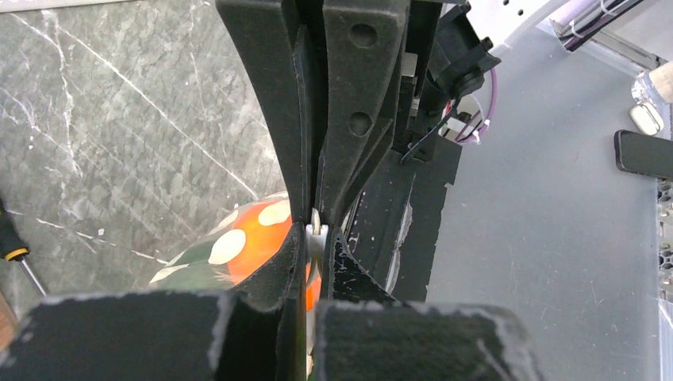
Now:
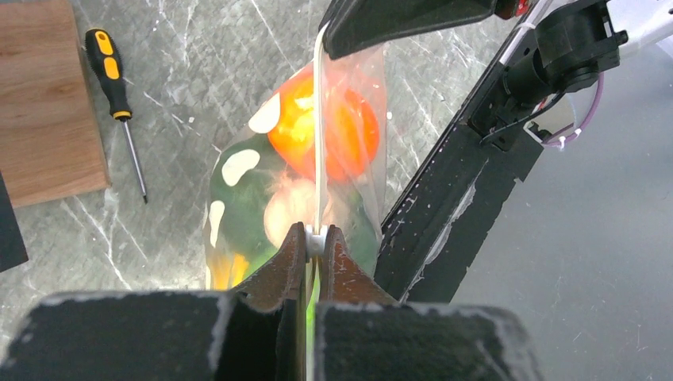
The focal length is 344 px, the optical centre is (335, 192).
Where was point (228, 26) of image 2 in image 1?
[114, 120]
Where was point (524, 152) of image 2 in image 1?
[446, 156]
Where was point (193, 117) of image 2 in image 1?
[102, 229]
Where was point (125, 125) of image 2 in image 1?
[24, 262]
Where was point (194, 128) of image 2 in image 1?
[106, 240]
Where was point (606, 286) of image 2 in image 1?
[554, 256]
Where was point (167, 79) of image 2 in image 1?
[60, 197]
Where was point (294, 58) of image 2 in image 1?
[195, 133]
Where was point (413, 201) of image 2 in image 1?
[356, 239]
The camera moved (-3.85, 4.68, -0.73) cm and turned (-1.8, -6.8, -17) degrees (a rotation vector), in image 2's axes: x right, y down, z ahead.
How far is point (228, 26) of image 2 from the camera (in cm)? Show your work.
In image 1: (114, 120)
Lens distortion: small
Corrected for the turn = (114, 120) rotated by (1.8, 6.8, 17) degrees = (195, 61)
Disparity in y = 61 - 26 = 35 px
Pixels from centre = 61 - 192 = -131 px
Depth = (focal length × move down - pixels from centre × move ahead) / disparity = (344 × 4.68 - (-131) × (-0.73)) / 35 = (1609.92 - 95.63) / 35 = 1514.29 / 35 = 43.3 cm
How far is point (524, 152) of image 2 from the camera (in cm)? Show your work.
In image 1: (446, 156)
Lens distortion: small
Corrected for the turn = (446, 156) rotated by (1.8, 6.8, 17) degrees = (501, 185)
Disparity in y = 185 - 152 = 33 px
Pixels from centre = 185 - 192 = -7 px
Depth = (focal length × move down - pixels from centre × move ahead) / disparity = (344 × 4.68 - (-7) × (-0.73)) / 33 = (1609.92 - 5.11) / 33 = 1604.81 / 33 = 48.6 cm
